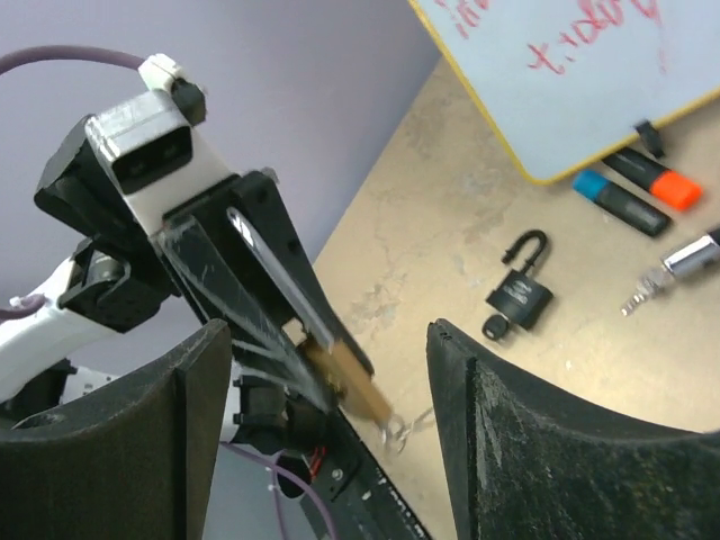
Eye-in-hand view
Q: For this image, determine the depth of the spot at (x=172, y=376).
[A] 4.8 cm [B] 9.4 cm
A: [B]
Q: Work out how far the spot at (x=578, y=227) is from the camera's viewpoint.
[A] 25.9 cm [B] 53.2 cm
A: [B]
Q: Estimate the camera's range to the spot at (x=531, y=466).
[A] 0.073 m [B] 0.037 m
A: [A]
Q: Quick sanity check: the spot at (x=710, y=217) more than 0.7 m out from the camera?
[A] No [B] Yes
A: [A]
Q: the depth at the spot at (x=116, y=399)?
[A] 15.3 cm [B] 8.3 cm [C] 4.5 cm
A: [B]
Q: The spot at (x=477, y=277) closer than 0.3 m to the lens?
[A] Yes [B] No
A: [B]
